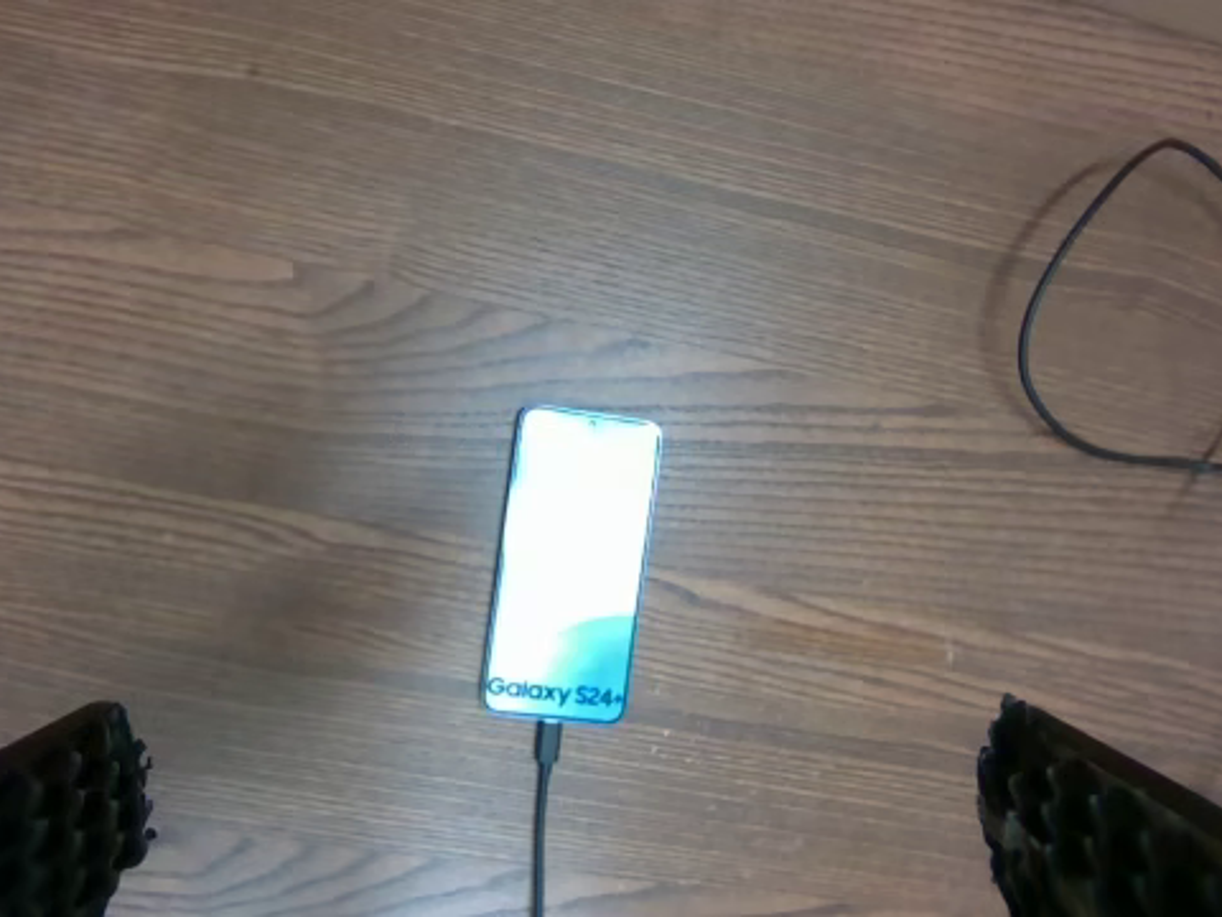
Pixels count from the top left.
I'd like to know the width of the phone. Use m. Tell me briefly.
Looks like 0.074 m.
Camera-to-phone range? Use m. Tell me briefly.
It's 0.426 m away.
